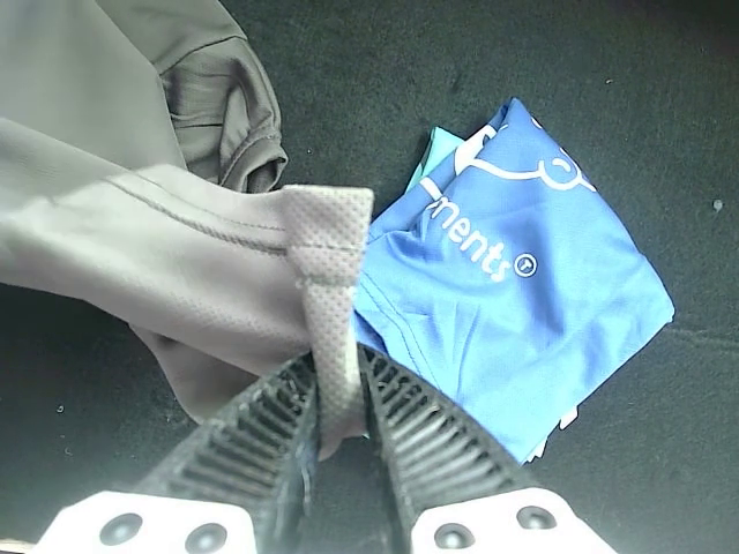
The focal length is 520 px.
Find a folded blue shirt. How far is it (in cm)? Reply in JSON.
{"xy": [519, 287], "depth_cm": 29.9}
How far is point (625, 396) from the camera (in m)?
0.376
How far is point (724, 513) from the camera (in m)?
0.412
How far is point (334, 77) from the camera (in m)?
0.302
